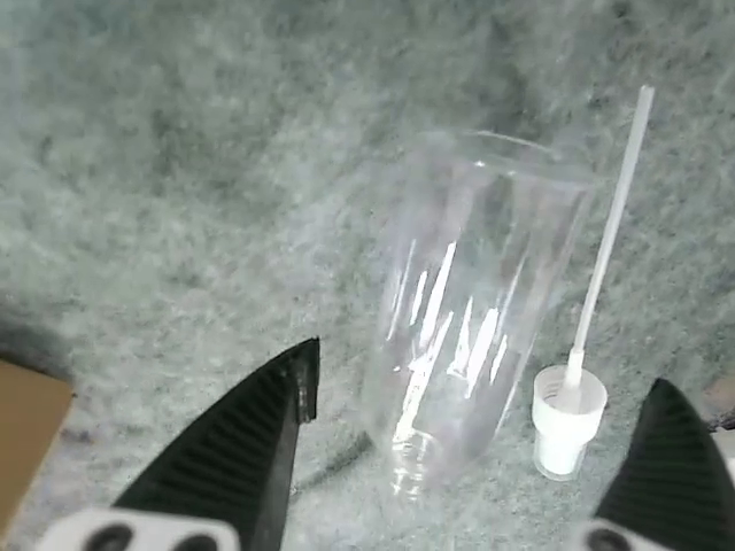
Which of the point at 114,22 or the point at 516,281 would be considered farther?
the point at 516,281

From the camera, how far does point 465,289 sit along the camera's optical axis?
0.168 meters

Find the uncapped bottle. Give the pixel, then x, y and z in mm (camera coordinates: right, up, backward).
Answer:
[471,310], at (31, -11, -172)

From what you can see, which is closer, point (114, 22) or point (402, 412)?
point (114, 22)

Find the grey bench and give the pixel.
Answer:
[149,149]

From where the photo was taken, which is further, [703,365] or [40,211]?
[703,365]

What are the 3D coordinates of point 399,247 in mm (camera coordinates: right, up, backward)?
(6, 9, -158)

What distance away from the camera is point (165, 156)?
0.444 feet

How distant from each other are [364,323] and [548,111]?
0.275 feet

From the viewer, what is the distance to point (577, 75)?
14.2 cm

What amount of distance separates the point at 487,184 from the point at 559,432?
91mm

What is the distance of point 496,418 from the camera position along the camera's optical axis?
197mm

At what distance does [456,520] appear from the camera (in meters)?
0.220

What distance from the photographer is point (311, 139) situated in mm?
139

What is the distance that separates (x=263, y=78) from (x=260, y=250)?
1.87 inches

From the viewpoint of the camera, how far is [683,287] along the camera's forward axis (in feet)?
0.596

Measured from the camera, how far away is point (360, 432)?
190 mm

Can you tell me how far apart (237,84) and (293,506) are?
15.5 centimetres

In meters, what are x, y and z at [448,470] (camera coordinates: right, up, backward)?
(0.028, -0.077, -0.206)
